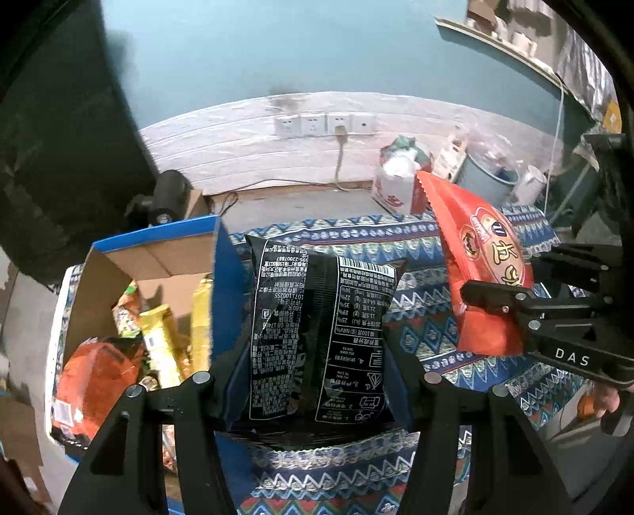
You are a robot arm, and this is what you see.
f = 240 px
<question>How far from the camera would you say the spot at pixel (508, 314) is?</question>
<answer>0.113 m.</answer>
<question>distance from the black snack bag seen at (317, 337) to the cardboard box seen at (159, 254)?</question>
<answer>0.295 m.</answer>
<question>What's the z-distance of the spot at pixel (446, 195) from the camera?</question>
<answer>0.146 m.</answer>
<question>Is the camera closer to the black snack bag seen at (317, 337) than to the cardboard box seen at (159, 254)? Return a boolean.</question>
<answer>True</answer>
<question>Estimate the distance between the camera and the spot at pixel (210, 407).</question>
<answer>0.062 m.</answer>
<question>For this image, determine the depth of the spot at pixel (457, 104).</question>
<answer>0.616 m.</answer>
